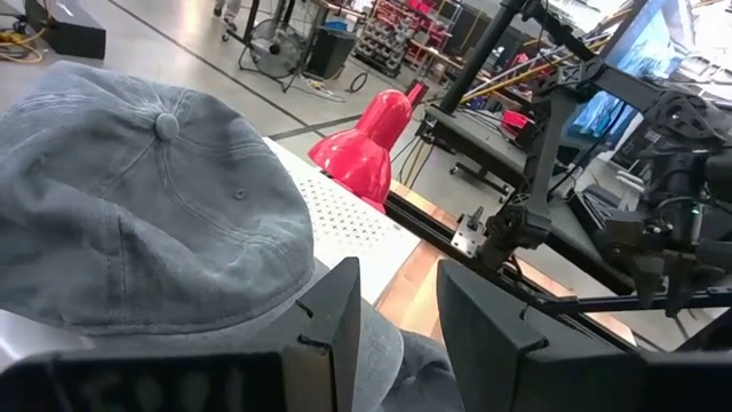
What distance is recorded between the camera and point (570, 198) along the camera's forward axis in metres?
1.264

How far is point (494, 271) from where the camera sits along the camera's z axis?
0.757 metres

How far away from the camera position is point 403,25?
478.7 centimetres

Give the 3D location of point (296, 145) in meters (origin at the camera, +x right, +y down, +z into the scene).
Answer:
(-0.529, -0.456, 2.689)

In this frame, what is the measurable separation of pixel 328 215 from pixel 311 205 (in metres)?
0.022

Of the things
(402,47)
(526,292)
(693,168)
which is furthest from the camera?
(402,47)

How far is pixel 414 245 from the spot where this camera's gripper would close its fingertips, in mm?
309

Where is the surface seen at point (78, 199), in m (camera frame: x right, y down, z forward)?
(-0.122, -0.004, 0.153)

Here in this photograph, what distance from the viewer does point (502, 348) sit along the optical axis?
0.066 m

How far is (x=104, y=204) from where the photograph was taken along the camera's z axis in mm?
158

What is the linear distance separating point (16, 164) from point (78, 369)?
6.35 inches

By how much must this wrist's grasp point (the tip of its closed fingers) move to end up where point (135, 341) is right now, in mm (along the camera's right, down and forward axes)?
(-100, 32, 31)

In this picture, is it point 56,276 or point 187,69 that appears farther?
point 187,69

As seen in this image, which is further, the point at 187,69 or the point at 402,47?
the point at 402,47

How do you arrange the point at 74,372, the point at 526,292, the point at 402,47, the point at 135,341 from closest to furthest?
the point at 74,372, the point at 135,341, the point at 526,292, the point at 402,47

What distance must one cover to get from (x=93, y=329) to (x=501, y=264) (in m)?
0.724

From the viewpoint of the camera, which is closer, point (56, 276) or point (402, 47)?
point (56, 276)

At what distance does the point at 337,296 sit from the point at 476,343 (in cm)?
3.1

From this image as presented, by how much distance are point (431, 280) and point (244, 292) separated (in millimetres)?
529

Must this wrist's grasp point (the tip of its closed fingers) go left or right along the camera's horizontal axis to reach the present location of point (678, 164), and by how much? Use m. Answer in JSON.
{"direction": "right", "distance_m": 0.377}

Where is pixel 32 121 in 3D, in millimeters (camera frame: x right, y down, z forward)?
(-145, -37, 158)

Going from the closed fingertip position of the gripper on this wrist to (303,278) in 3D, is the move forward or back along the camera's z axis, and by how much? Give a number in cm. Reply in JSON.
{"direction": "forward", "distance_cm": 9.1}

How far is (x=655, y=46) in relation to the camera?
893mm

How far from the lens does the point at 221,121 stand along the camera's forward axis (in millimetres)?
260

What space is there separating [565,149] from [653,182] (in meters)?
0.587

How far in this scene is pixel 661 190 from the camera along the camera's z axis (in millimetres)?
467

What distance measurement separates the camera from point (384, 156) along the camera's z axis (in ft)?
1.578
